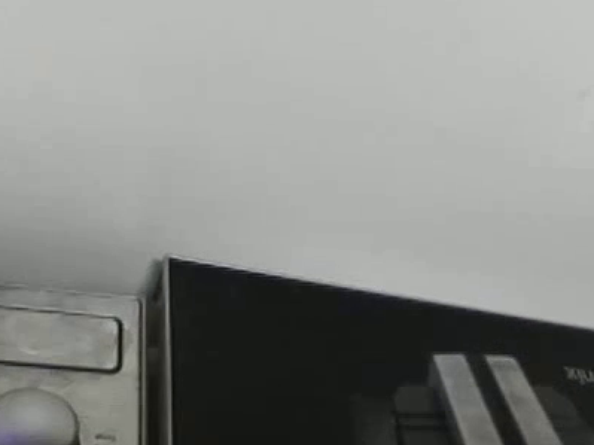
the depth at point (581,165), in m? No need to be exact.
0.39 meters
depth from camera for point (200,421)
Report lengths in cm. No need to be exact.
33 centimeters
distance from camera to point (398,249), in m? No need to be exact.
0.41 meters
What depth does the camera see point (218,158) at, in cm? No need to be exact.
37 centimeters
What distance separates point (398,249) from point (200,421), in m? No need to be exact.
0.12 meters
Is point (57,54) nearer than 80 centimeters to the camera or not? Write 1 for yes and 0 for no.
1
